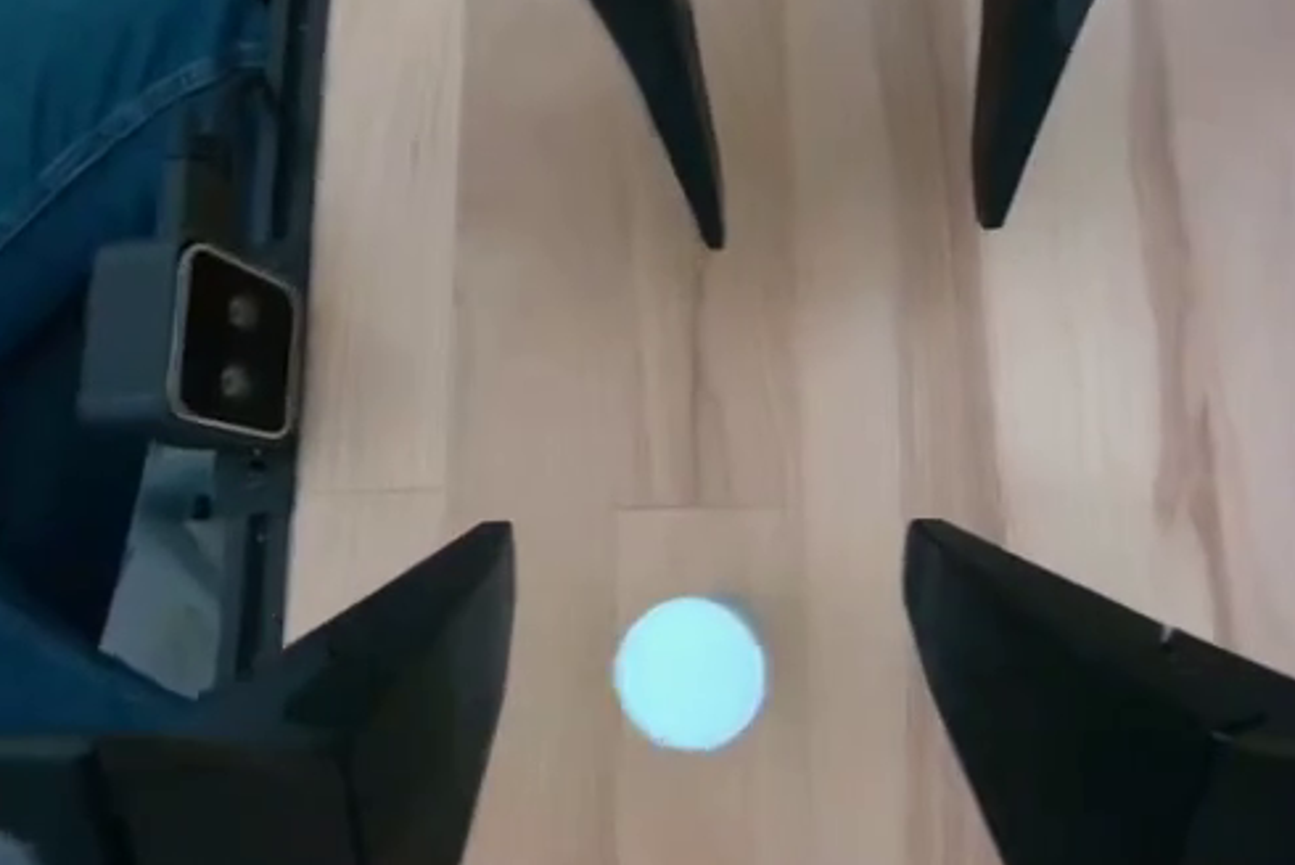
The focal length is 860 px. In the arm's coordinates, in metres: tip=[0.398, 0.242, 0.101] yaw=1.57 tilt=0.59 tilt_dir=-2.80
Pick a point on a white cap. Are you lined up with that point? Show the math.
White cap: at (688, 657)
Spot straight below the gripper: (761, 560)
Gap right in the picture ~ -0.009 m
Gap up in the picture ~ -0.017 m
Picture right, in the arm's axes = (cos(yaw), sin(yaw)) = (cos(1.57), sin(1.57)) = (0.001, 1.000)
Picture up, in the arm's axes = (-sin(yaw), cos(yaw)) = (-1.000, 0.001)
Move = gap right * picture right + gap up * picture up = -0.009 * (0.001, 1.000) + (-0.017) * (-1.000, 0.001) = (0.017, -0.009) m
Target = tip + move = (0.398, 0.242) + (0.017, -0.009) = (0.415, 0.233) m
Distance to move = sqrt(0.017**2 + (-0.009)**2) = 0.019 m
Lined up (within 0.02 m)? 0.019 < 0.02, so yes
